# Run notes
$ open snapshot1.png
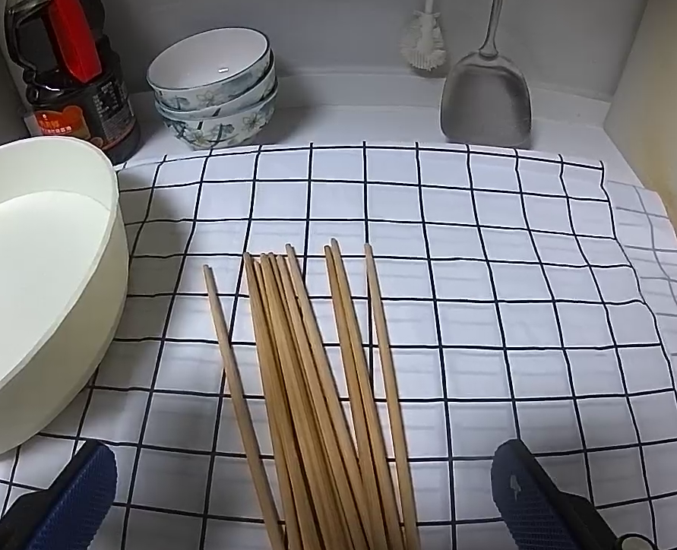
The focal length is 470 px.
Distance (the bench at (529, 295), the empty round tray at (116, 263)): 0.295 metres.
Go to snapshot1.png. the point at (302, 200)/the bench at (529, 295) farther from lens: The point at (302, 200).
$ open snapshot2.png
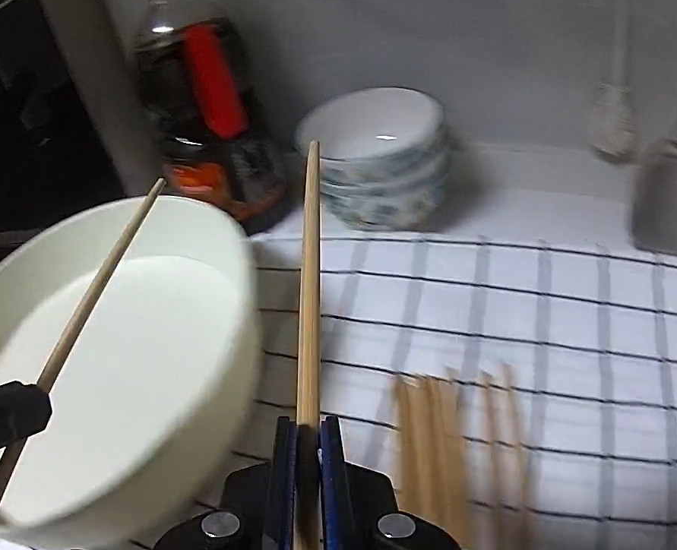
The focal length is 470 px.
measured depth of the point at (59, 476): 0.241 metres.
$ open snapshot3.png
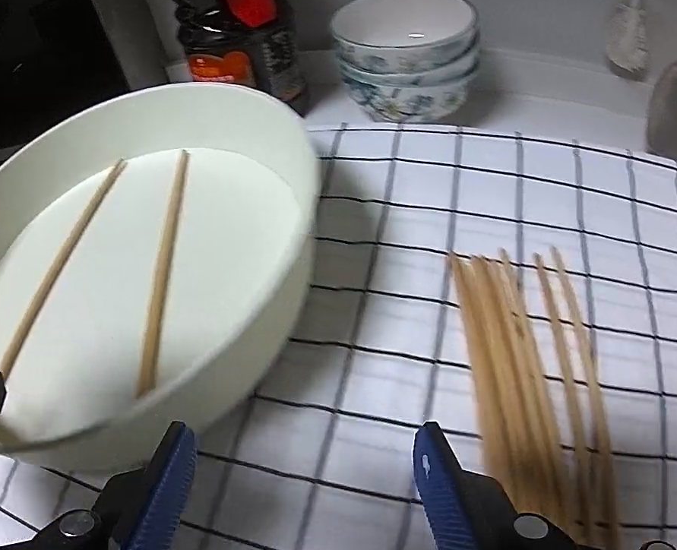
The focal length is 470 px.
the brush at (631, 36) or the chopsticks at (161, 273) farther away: The brush.
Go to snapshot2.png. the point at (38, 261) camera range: 0.366 metres.
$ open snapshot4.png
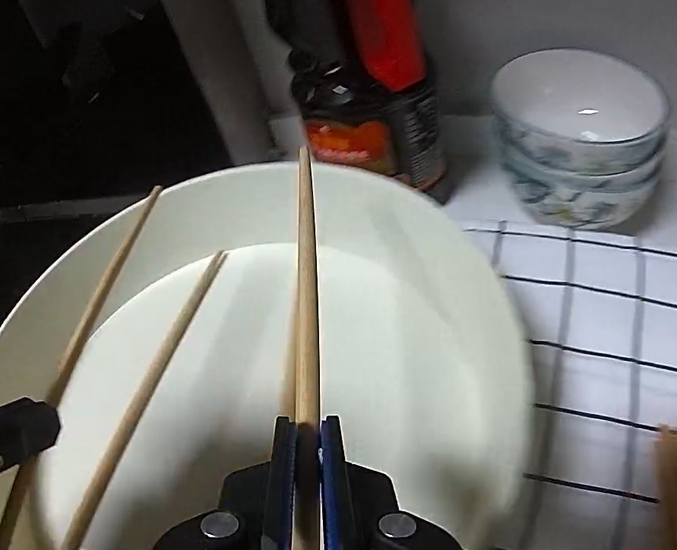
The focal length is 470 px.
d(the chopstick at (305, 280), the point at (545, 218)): 0.191 metres.
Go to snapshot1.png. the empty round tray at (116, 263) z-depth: 0.279 metres.
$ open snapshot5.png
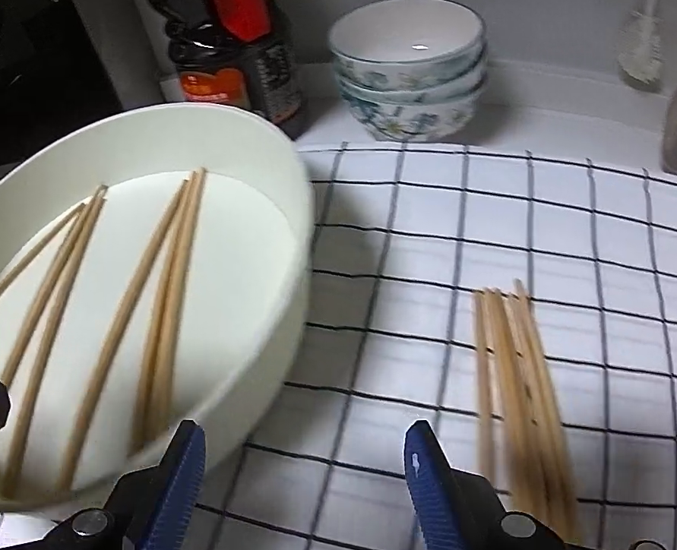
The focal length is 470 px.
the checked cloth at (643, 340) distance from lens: 0.238 metres.
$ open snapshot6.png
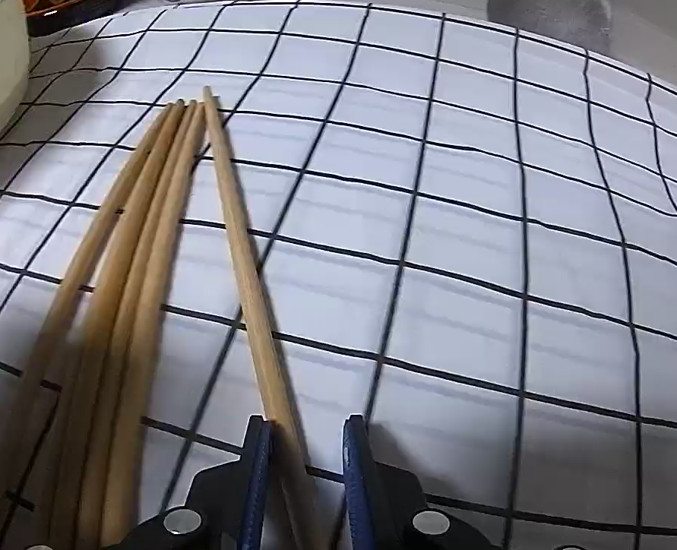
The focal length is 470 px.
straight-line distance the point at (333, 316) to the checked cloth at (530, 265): 0.079 metres.
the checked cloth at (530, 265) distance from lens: 0.169 metres.
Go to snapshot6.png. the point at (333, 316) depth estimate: 0.151 metres.
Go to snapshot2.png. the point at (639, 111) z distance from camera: 0.340 metres.
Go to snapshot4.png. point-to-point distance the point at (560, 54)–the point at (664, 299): 0.178 metres.
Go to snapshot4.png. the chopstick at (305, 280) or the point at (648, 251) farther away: The point at (648, 251).
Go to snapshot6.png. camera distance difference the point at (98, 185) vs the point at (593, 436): 0.058 metres.
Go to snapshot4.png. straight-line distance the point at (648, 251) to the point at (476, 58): 0.190 metres.
